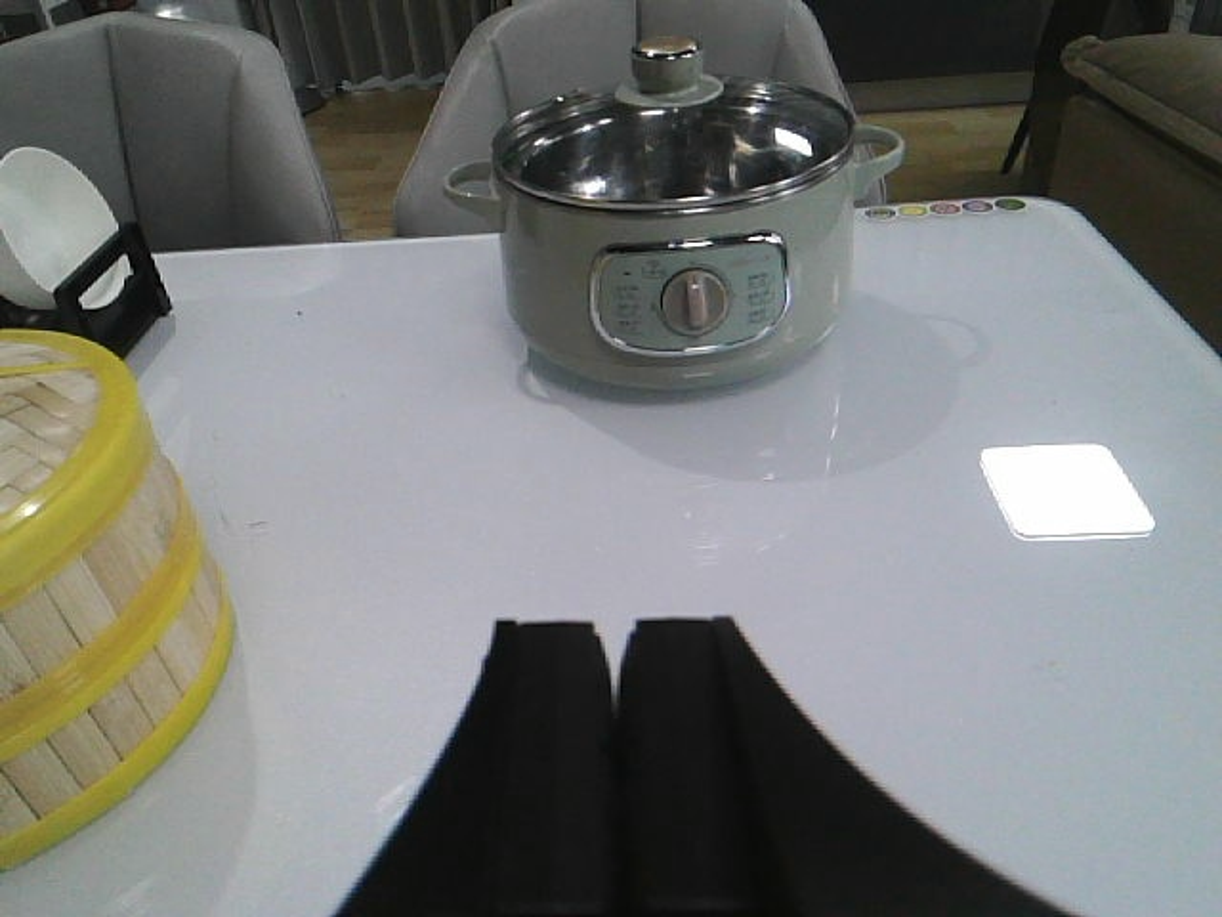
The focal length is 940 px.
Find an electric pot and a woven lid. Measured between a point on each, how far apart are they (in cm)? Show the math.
Electric pot: at (673, 211), depth ≈ 53.1 cm
Woven lid: at (73, 425), depth ≈ 39.2 cm
Offset across the image ≈ 28.6 cm
Depth offset = 53.1 − 39.2 = 13.9 cm
Total distance = √(offset across the image² + depth offset²) = √(28.6² + 13.9²) = 31.8 cm
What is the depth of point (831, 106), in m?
0.630
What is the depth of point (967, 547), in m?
0.491
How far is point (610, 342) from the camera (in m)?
0.576
